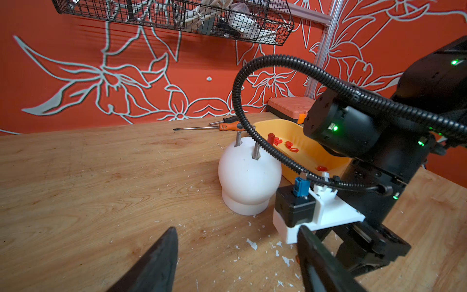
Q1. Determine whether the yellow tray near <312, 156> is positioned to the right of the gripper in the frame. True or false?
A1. true

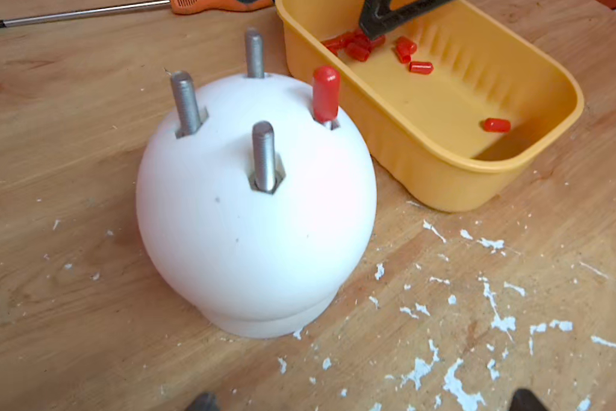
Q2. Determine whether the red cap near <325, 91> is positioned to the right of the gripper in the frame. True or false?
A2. false

